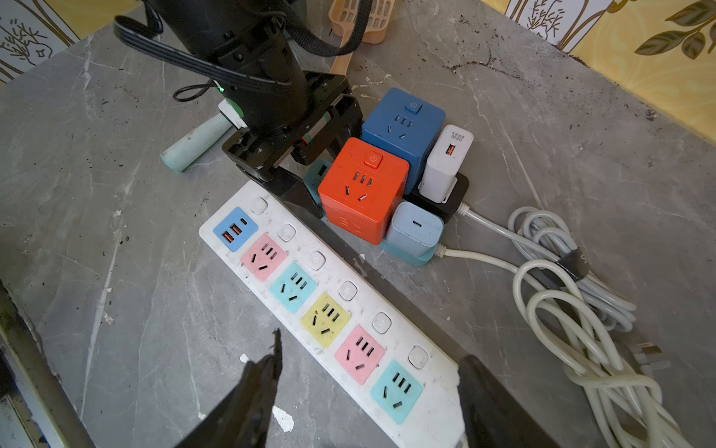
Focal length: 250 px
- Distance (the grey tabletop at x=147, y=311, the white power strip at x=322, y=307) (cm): 18.7
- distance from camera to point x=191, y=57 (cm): 14.0
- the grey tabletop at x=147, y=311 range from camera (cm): 26.0
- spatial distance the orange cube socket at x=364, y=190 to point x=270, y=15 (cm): 12.0
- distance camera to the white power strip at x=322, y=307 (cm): 23.3
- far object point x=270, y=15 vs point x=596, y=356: point x=596, y=356
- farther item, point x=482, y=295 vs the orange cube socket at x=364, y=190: point x=482, y=295
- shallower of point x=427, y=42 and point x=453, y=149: point x=453, y=149
